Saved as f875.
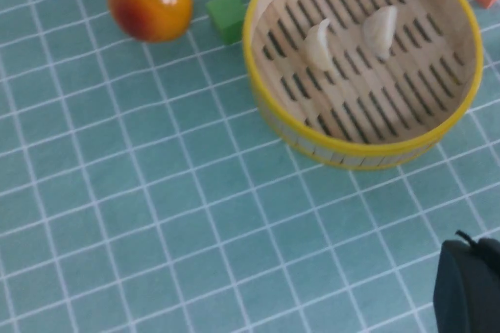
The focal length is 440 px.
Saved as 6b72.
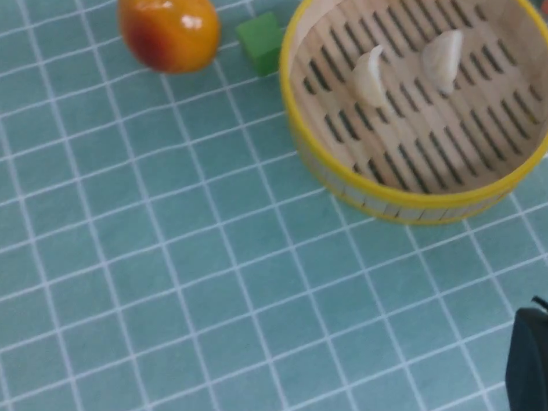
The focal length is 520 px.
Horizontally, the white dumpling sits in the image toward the right.
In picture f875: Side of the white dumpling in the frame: right.
